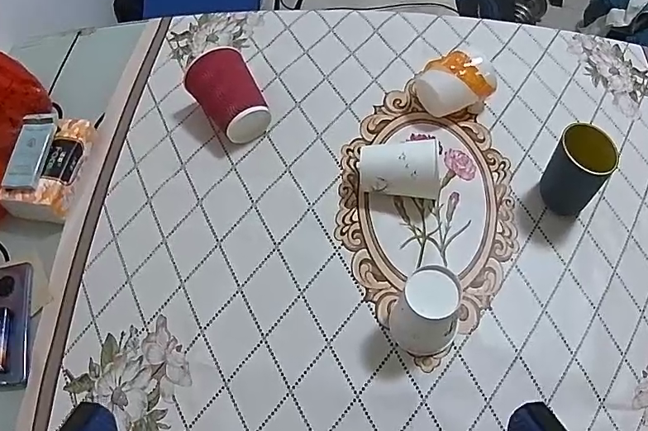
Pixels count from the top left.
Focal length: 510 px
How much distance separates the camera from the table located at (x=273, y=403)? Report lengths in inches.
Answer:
I'd estimate 20.1 in.
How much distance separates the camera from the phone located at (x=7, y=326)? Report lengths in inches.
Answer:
I'd estimate 21.6 in.
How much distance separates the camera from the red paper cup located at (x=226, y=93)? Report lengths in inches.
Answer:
I'd estimate 23.8 in.
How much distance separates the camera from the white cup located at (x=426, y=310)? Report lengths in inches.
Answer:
I'd estimate 17.7 in.
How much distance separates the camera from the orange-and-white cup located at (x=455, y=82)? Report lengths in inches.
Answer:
I'd estimate 23.4 in.
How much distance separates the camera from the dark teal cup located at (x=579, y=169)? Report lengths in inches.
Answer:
I'd estimate 19.1 in.
